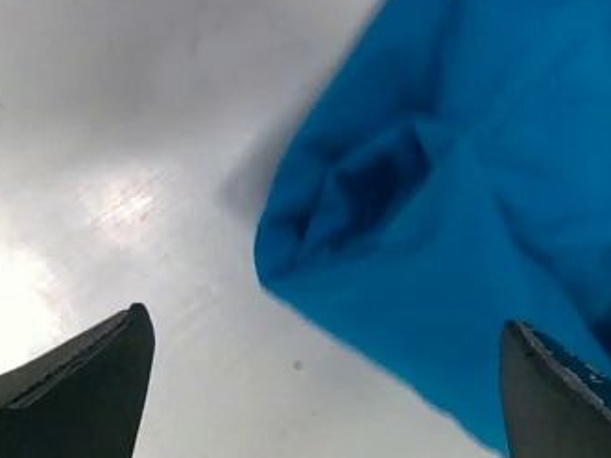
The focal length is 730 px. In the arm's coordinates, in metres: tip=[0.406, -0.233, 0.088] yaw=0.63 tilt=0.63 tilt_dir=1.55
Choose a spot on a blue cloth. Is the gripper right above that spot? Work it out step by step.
Blue cloth: pixel (551, 144)
Going straight down, the gripper lands at: (233, 217)
Gap right in the image: about 0.107 m
Gap up in the image: about 0.014 m
Image right, in the arm's axes = (cos(yaw), sin(yaw)) = (cos(0.63), sin(0.63)) = (0.808, 0.589)
Image up, in the arm's axes = (-sin(yaw), cos(yaw)) = (-0.589, 0.808)
Move = gap right * image right + gap up * image up = 0.107 * (0.808, 0.589) + 0.014 * (-0.589, 0.808) = (0.078, 0.074) m
Goal = tip + move = (0.406, -0.233) + (0.078, 0.074) = (0.484, -0.159) m
Length of the move = sqrt(0.078^2 + 0.074^2) = 0.108 m
Lined up (within 0.02 m)? 0.108 >= 0.02, so no
